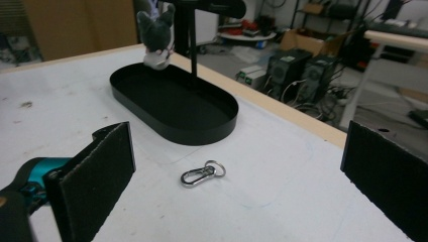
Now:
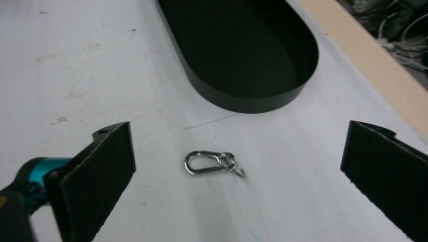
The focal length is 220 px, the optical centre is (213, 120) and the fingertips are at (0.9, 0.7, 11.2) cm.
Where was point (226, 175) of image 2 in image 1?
[212, 180]
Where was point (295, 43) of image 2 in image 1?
[220, 102]
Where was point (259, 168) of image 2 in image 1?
[231, 170]
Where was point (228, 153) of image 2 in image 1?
[208, 166]
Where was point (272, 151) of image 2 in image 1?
[234, 159]
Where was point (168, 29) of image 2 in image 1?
[134, 110]
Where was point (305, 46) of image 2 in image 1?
[227, 102]
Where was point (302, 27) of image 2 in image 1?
[221, 92]
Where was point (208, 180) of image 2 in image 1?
[201, 187]
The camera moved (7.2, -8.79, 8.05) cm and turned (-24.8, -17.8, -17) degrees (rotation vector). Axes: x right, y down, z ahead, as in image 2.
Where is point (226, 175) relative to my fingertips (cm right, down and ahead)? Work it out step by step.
In image 1: (212, 180)
Lens distortion: small
With the camera's turn undone = (212, 180) rotated by (24.8, 17.8, 17) degrees = (278, 92)
Parallax in y = 92 - 175 = -83 px
Pixels from centre = 92 - 120 = -28 px
Depth = (focal length * move down - pixels from centre * move ahead) / parallax = (220 * (-8.79) - (-28) * 8.05) / (-83) = (-1933.8 - (-225.4)) / (-83) = -1708.4 / (-83) = 20.6 cm
Right of the camera = (x - centre x) * depth / focal length = (226 - 213) * 20.6 / 220 = 1.2 cm
Down from the camera = (y - centre y) * depth / focal length = (175 - 120) * 20.6 / 220 = 5.2 cm
From the fingertips = (right, down, depth) - fingertips = (1.2, 5.2, 20.6) - (0.9, 0.7, 11.2) = (0.3, 4.5, 9.4) cm
Between the fingers? no
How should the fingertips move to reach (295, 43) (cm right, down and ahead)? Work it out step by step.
In image 1: (220, 102)
Lens distortion: small
With the camera's turn undone = (220, 102) rotated by (24.8, 17.8, 17) degrees = (321, 7)
Parallax in y = 7 - 43 = -36 px
Pixels from centre = 7 - 120 = -113 px
Depth = (focal length * move down - pixels from centre * move ahead) / parallax = (220 * (-8.79) - (-113) * 8.05) / (-36) = (-1933.8 - (-909.65)) / (-36) = -1024.15 / (-36) = 28.4 cm
Right of the camera = (x - centre x) * depth / focal length = (295 - 213) * 28.4 / 220 = 10.6 cm
Down from the camera = (y - centre y) * depth / focal length = (43 - 120) * 28.4 / 220 = -9.9 cm
From the fingertips = (right, down, depth) - fingertips = (10.6, -9.9, 28.4) - (0.9, 0.7, 11.2) = (9.7, -10.6, 17.2) cm
Between the fingers? no
